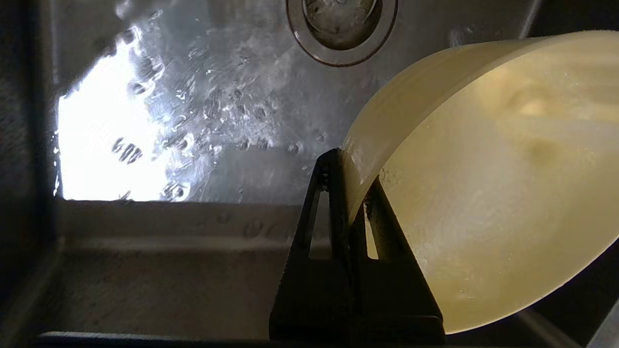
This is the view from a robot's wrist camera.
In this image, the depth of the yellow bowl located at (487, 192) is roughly 16.9 cm.
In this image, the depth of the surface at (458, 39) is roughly 37.0 cm.
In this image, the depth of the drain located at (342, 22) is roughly 31.9 cm.
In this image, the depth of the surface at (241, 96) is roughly 31.2 cm.
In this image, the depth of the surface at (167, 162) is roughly 31.0 cm.
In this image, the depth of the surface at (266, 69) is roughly 31.1 cm.
